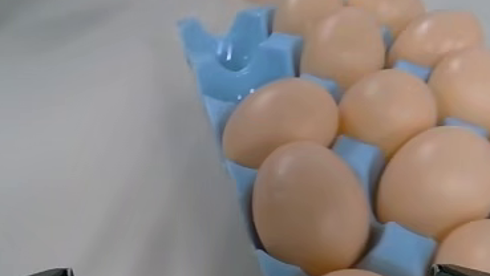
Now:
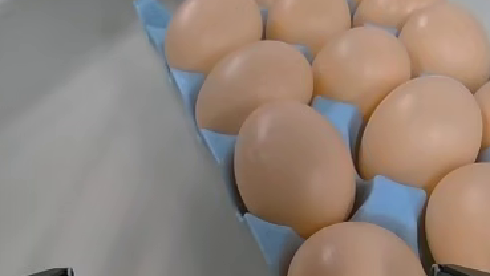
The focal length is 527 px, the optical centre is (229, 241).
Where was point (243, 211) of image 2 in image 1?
[258, 247]
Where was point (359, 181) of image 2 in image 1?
[374, 224]
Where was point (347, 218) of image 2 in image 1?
[355, 263]
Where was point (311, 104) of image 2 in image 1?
[332, 145]
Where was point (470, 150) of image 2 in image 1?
[484, 205]
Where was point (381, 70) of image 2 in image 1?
[406, 115]
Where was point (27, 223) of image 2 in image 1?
[56, 234]
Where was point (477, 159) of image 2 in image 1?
out of view
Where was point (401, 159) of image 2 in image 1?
[416, 207]
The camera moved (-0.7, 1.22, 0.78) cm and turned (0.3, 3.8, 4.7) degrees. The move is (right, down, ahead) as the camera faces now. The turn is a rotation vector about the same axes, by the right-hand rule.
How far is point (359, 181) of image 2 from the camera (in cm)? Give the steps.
In image 1: (374, 224)
Lens distortion: small
With the camera's turn undone = (374, 224) rotated by (-0.3, -3.8, -4.7) degrees = (335, 217)
Disparity in y = 217 - 181 = 36 px
Pixels from centre = 217 - 241 = -24 px
Depth = (focal length · move down - pixels from centre · move ahead) / disparity = (527 · 1.22 - (-24) · 0.78) / 36 = (642.94 - (-18.72)) / 36 = 661.66 / 36 = 18.4 cm
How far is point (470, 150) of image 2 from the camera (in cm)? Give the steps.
In image 1: (484, 205)
Lens distortion: small
With the camera's turn undone = (484, 205) rotated by (-0.3, -3.8, -4.7) degrees = (439, 190)
Disparity in y = 190 - 150 = 40 px
Pixels from centre = 190 - 241 = -51 px
Depth = (focal length · move down - pixels from centre · move ahead) / disparity = (527 · 1.22 - (-51) · 0.78) / 40 = (642.94 - (-39.78)) / 40 = 682.72 / 40 = 17.1 cm
